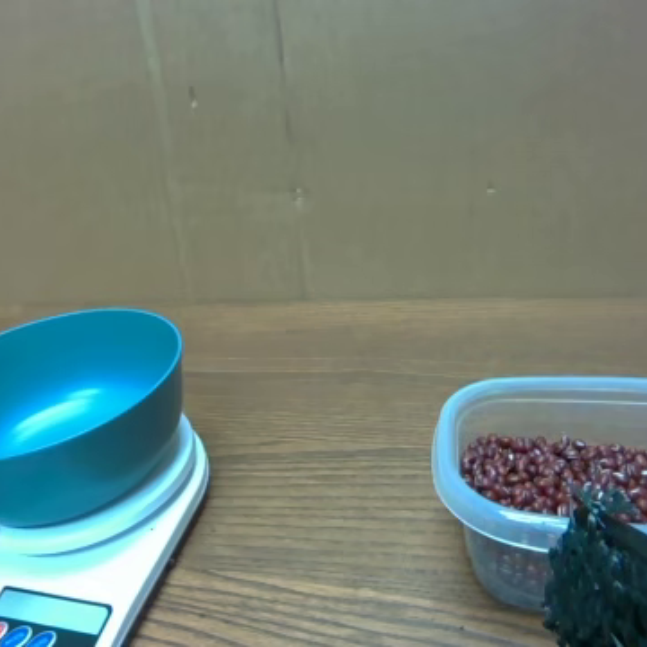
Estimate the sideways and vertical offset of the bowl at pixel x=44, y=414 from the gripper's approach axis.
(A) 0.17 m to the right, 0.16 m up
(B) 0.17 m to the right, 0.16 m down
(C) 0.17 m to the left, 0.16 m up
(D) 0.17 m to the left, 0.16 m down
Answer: (D) 0.17 m to the left, 0.16 m down
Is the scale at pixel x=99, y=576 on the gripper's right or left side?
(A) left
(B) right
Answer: (A) left
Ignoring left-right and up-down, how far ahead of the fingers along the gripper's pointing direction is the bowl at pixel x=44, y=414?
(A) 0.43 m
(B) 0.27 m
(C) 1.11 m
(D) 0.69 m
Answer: (B) 0.27 m
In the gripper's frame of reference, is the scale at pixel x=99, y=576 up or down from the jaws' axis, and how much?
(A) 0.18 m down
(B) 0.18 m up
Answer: (A) 0.18 m down
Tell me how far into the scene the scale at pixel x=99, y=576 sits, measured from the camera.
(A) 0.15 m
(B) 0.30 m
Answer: (B) 0.30 m
